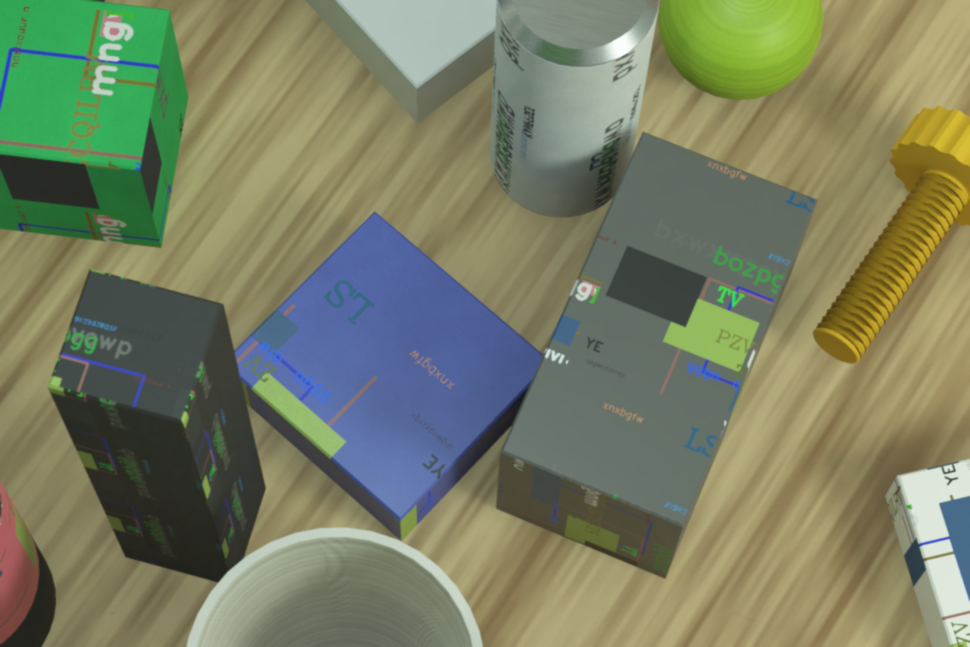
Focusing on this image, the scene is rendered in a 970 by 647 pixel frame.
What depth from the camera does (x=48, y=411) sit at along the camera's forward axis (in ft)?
2.93

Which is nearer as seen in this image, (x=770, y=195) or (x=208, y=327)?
(x=208, y=327)

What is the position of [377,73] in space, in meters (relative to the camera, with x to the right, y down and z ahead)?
(-0.040, -0.094, 0.934)

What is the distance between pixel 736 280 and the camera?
840 millimetres

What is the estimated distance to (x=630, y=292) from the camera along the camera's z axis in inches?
32.99

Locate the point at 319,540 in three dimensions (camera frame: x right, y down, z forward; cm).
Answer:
(-5.1, 6.7, 76.5)

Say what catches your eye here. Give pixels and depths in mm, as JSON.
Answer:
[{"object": "can", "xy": [567, 98], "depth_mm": 822}, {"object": "bolt", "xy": [908, 232], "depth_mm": 887}]

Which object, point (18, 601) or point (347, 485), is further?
point (347, 485)

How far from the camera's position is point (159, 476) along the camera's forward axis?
757mm

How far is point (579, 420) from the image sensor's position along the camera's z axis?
82.2cm

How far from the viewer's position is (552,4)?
31.58 inches

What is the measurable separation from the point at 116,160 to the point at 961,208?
303 millimetres

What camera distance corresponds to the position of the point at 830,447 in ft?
2.93

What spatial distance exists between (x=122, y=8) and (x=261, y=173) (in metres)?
0.09

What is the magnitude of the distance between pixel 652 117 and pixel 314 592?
0.24 metres

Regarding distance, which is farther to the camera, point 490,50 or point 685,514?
point 490,50

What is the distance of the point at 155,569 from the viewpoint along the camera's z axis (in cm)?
87.2

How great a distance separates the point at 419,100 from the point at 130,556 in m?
0.20
